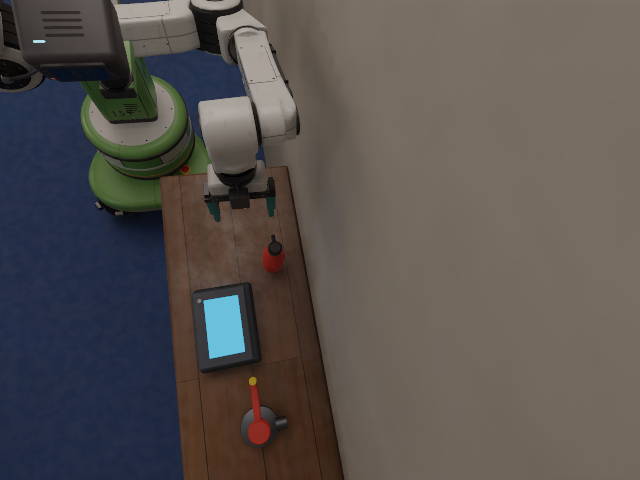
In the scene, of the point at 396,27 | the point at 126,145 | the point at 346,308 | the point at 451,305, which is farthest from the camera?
the point at 126,145

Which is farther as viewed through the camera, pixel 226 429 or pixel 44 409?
pixel 44 409

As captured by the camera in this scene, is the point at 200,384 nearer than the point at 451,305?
No

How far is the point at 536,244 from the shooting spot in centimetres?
20.9

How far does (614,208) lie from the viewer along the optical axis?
0.162m

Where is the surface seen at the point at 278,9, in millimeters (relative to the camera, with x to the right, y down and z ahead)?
(-111, -618, 927)

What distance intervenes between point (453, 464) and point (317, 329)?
0.690 m

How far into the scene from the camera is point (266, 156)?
6.055 ft

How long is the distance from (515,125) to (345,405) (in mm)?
732

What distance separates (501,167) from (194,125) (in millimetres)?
1985

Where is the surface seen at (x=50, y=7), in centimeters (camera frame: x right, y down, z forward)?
(-29.8, -25.7, 38.3)

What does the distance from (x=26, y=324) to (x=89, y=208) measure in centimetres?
58.5

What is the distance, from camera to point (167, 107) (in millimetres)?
1391

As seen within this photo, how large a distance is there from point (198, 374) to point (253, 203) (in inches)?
20.18

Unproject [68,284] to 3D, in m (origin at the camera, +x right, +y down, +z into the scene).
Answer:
(-1.172, 0.207, 1.611)

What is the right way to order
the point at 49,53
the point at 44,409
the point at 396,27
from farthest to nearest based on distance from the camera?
the point at 44,409
the point at 49,53
the point at 396,27

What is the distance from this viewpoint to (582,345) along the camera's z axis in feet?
0.618

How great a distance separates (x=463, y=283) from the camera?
0.939 feet

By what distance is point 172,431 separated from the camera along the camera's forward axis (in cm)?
152.2

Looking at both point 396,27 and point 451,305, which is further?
point 396,27

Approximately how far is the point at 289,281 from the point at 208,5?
0.693 metres

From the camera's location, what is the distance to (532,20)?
0.626 feet

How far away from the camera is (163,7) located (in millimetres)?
628
